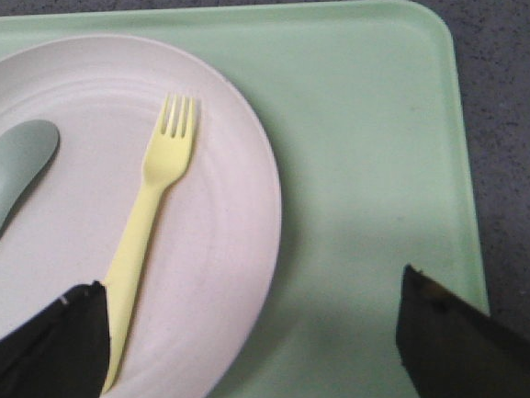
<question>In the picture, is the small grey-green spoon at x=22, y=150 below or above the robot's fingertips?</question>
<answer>Above</answer>
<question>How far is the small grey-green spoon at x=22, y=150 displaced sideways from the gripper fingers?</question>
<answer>0.130 m left</answer>
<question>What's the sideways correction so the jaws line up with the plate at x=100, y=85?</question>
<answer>0.092 m left</answer>
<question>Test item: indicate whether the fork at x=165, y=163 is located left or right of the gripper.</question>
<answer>Left</answer>
